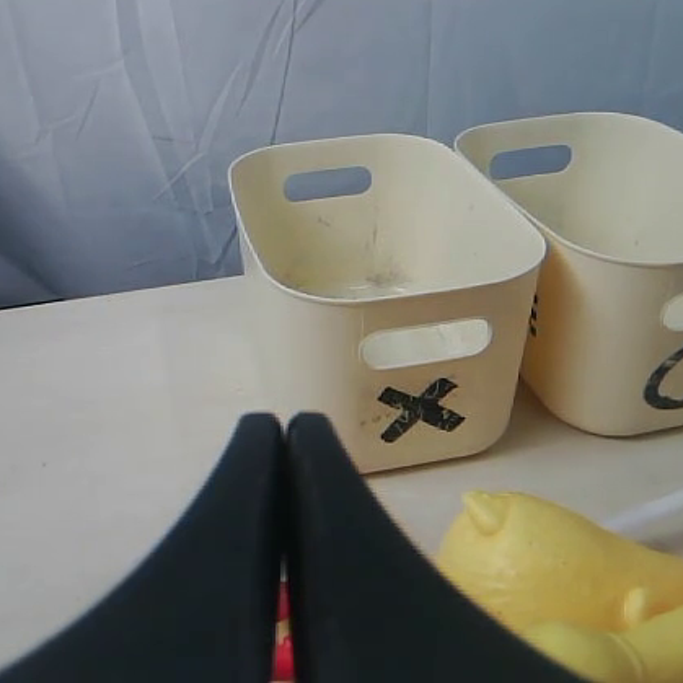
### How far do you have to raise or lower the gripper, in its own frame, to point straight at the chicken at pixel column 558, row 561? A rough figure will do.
Down 16 centimeters

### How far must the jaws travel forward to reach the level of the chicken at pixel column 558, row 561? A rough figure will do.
16 centimeters

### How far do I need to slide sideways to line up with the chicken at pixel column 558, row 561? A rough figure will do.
Right 11 centimeters

